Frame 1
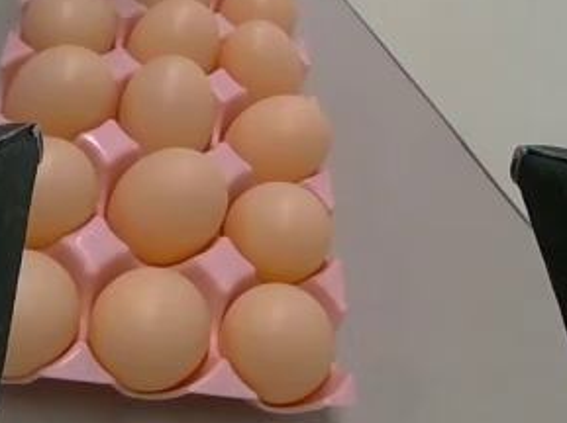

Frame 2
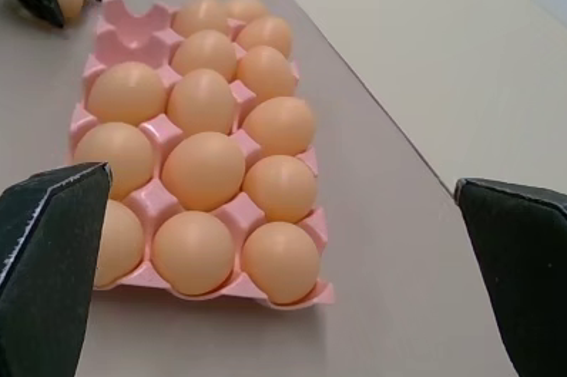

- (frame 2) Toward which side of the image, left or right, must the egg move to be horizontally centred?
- Right
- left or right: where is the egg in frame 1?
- Left
